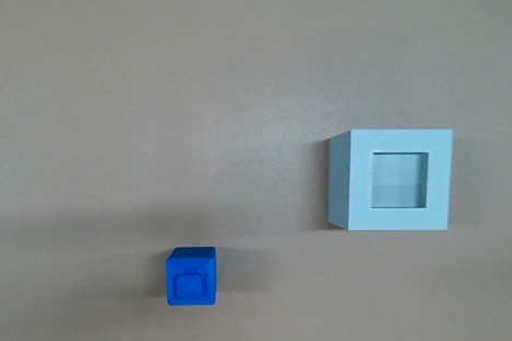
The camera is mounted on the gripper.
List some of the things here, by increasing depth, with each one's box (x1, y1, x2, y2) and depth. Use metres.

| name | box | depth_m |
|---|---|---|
| blue cube | [329, 129, 453, 230] | 0.390 |
| blue cube | [166, 247, 218, 306] | 0.393 |

